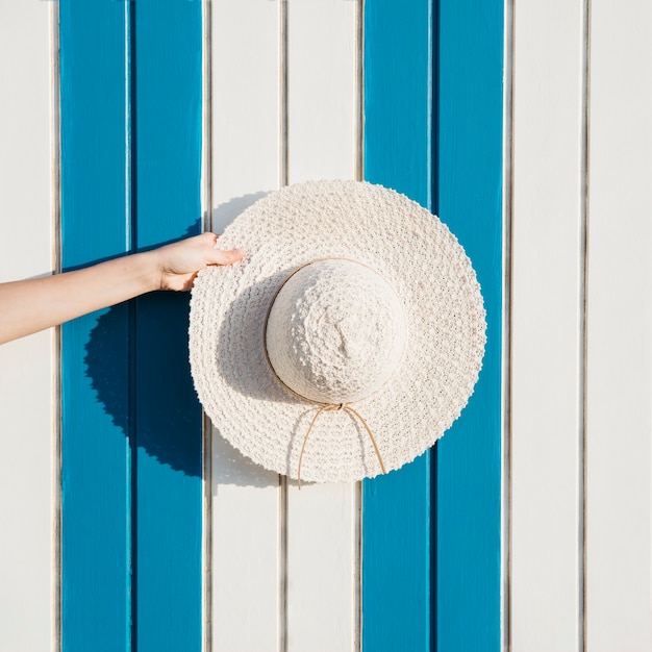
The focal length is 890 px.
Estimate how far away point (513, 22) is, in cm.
139.2
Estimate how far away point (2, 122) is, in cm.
139.9
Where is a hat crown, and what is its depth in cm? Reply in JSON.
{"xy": [335, 331], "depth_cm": 117.6}
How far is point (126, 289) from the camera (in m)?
1.331
